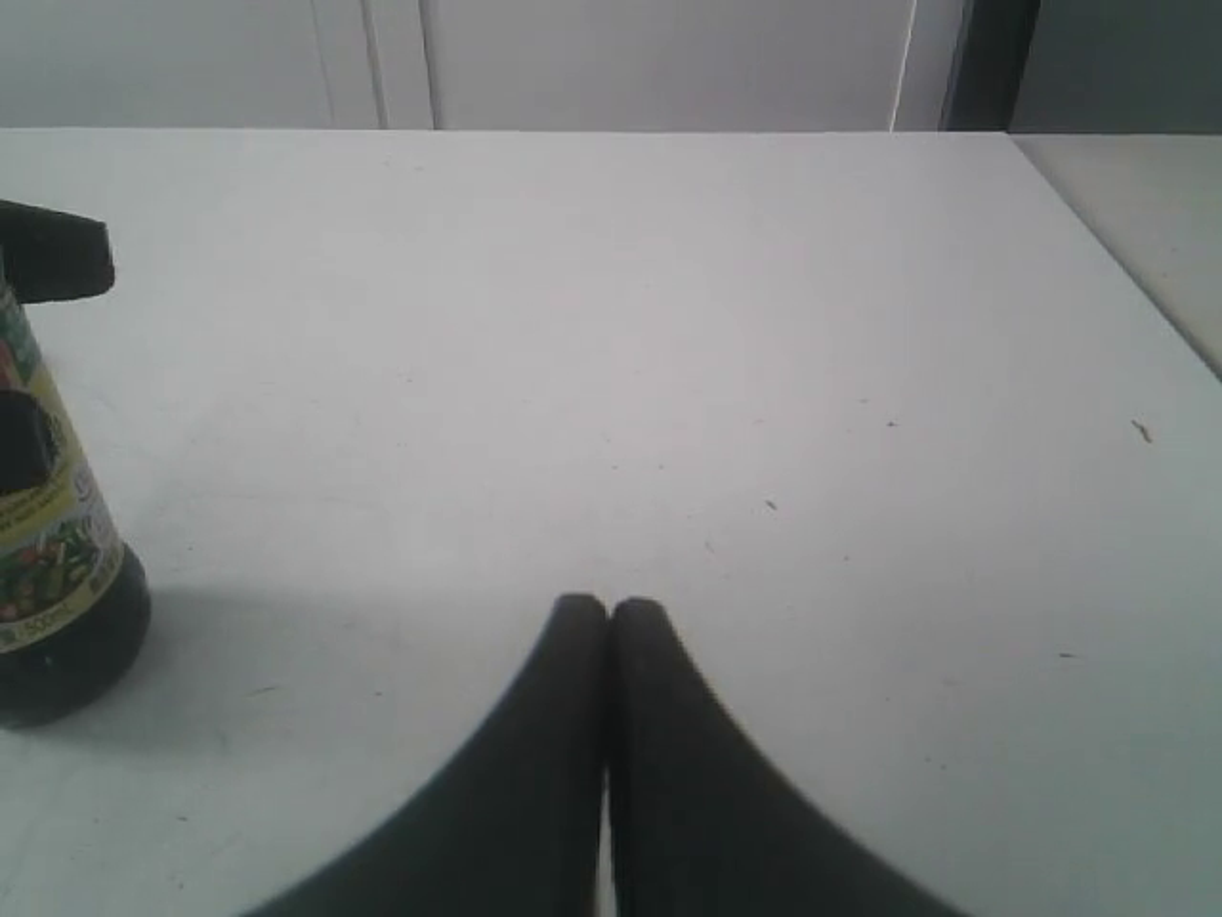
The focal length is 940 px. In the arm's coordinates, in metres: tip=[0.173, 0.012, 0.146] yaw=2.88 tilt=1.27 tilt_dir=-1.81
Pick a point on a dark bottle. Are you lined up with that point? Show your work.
Dark bottle: at (73, 591)
Going straight down, the gripper lands: below the image
Error right in the image: about -0.159 m
Error up in the image: about 0.113 m
Image right, in the arm's axes = (cos(yaw), sin(yaw)) = (cos(2.88), sin(2.88)) = (-0.966, 0.259)
Image up, in the arm's axes = (-sin(yaw), cos(yaw)) = (-0.259, -0.966)
Move = error right * image right + error up * image up = -0.159 * (-0.966, 0.259) + 0.113 * (-0.259, -0.966) = (0.124, -0.150) m
Goal = tip + move = (0.173, 0.012) + (0.124, -0.150) = (0.297, -0.138) m
Length of the move = sqrt(0.124^2 + (-0.150)^2) = 0.195 m
Lined up (within 0.02 m)? 0.195 >= 0.02, so no
